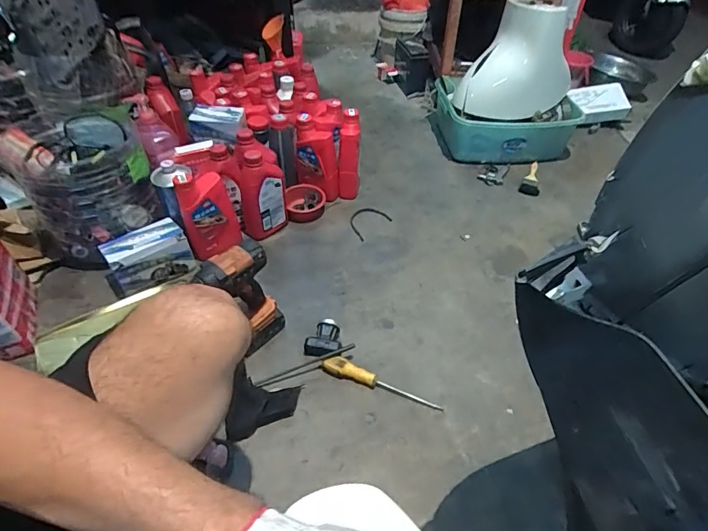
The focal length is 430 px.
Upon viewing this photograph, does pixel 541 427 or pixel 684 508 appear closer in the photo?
pixel 684 508

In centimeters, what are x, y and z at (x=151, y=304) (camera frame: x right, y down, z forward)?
(-19.9, 3.8, 43.5)

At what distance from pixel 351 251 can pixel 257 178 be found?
0.297 m

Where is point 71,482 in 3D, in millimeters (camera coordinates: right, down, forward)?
(-188, 145, 299)

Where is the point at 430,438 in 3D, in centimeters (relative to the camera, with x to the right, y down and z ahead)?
(14.3, 32.3, 79.0)

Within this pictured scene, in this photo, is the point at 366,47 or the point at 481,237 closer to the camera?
the point at 481,237

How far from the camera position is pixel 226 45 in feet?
5.853

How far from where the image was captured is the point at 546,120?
4.392 ft

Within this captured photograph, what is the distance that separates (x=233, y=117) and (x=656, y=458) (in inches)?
43.42

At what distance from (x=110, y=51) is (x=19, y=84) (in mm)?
295

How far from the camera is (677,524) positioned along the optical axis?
0.374 metres

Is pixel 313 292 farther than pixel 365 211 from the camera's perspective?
No

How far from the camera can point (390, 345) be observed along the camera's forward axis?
93.2 cm

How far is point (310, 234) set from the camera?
46.72 inches

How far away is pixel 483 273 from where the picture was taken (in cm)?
104.4

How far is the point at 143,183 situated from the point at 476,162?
1.003m

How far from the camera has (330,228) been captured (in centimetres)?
119.8

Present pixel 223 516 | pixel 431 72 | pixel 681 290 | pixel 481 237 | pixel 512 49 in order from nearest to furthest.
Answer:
1. pixel 223 516
2. pixel 681 290
3. pixel 481 237
4. pixel 512 49
5. pixel 431 72

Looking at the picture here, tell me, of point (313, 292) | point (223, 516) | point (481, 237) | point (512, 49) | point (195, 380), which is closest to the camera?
point (223, 516)

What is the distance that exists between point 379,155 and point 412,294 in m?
0.620

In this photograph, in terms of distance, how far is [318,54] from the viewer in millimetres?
2249

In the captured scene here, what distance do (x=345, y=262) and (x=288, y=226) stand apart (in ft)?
0.714

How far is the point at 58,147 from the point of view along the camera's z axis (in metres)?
1.093
